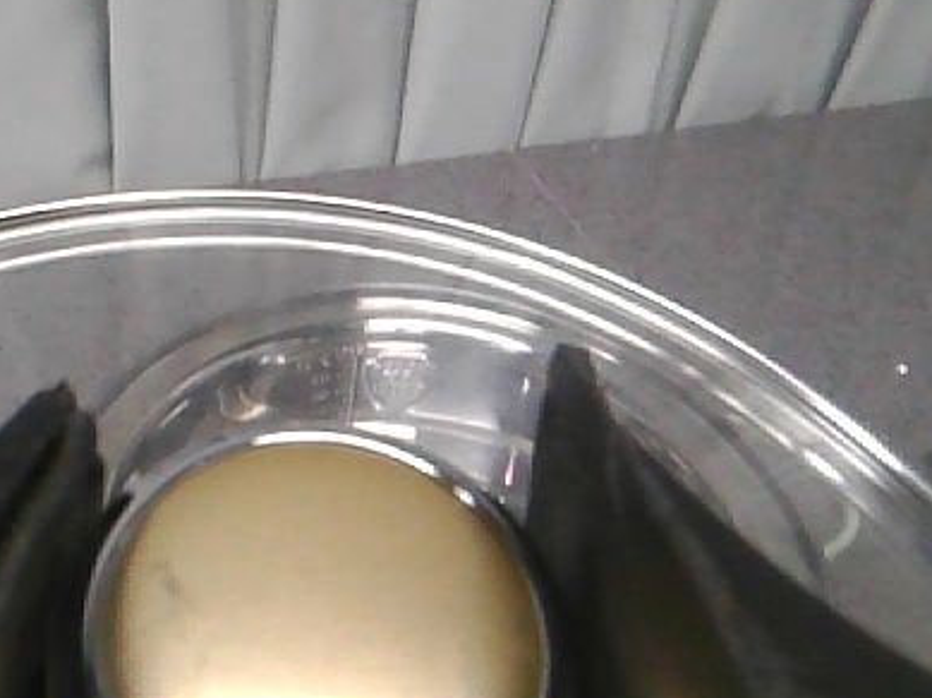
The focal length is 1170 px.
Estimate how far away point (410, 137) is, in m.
0.784
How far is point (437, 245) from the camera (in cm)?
21.1
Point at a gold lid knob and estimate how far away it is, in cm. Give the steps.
Position in the image: (319, 627)
Edge pixels: (95, 671), (537, 602)
Apparent size = sqrt((537 - 95)**2 + (671 - 602)**2) = 447 px
Actual size ~ 3.7 cm
Depth = focal length * actual size / apparent size = 1170 * 3.7 / 447 = 9.7 cm
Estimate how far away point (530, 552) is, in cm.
10.6
